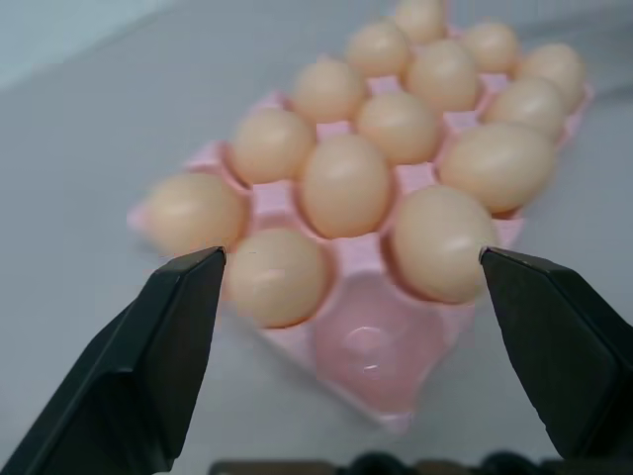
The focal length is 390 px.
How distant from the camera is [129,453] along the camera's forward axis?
6.2 centimetres

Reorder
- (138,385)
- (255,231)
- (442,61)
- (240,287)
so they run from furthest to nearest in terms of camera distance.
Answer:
1. (442,61)
2. (255,231)
3. (240,287)
4. (138,385)

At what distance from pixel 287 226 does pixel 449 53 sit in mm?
124

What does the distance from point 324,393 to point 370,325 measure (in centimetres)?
3.3

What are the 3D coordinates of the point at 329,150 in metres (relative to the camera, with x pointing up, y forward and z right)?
(0.036, 0.162, 0.006)

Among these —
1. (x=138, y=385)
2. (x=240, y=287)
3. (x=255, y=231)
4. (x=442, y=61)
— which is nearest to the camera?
(x=138, y=385)

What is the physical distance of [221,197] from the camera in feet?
0.530

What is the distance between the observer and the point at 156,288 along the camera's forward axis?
73mm

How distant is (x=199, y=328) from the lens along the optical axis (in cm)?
8.1

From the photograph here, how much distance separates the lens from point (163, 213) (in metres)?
0.153

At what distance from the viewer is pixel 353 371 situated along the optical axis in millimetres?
153

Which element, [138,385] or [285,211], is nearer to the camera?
[138,385]

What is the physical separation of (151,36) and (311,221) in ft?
0.739

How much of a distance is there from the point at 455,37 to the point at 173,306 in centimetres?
24.0

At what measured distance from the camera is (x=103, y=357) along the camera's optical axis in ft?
0.197

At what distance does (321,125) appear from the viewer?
0.189 m

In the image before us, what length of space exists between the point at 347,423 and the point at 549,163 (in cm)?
13.1

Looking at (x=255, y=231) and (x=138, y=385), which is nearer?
(x=138, y=385)

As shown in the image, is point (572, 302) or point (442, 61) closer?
point (572, 302)

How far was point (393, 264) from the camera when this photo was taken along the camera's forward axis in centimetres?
15.4

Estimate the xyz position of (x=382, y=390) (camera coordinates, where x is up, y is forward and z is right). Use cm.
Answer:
(-5.5, 14.0, 2.4)

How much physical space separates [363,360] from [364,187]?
7.1 cm

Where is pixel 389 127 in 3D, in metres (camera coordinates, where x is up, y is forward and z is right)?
(0.049, 0.172, 0.032)
